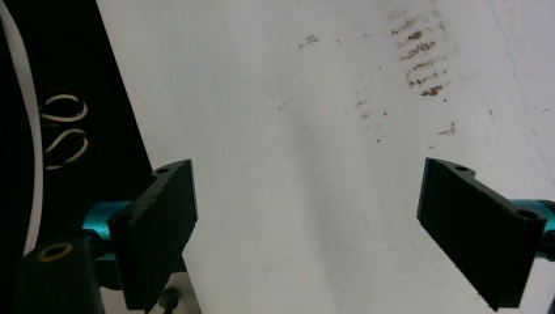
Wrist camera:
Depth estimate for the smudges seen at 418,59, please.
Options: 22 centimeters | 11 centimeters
22 centimeters

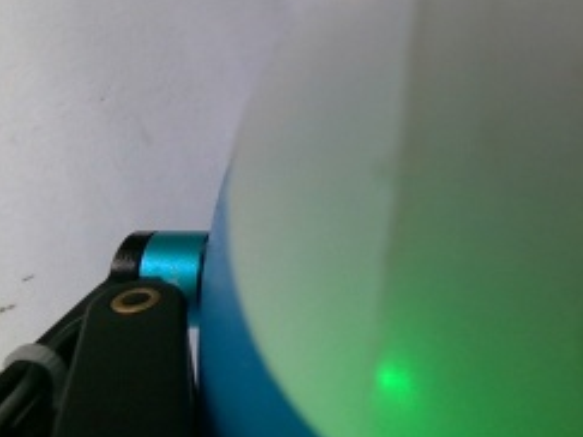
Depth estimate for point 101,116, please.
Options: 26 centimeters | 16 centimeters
26 centimeters

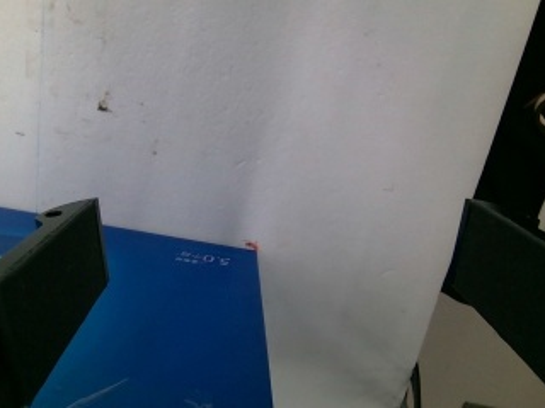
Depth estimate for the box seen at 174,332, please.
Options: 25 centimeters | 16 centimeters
16 centimeters

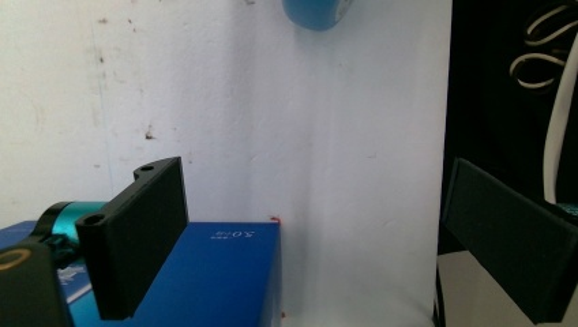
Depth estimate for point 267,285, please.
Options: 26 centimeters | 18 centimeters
18 centimeters

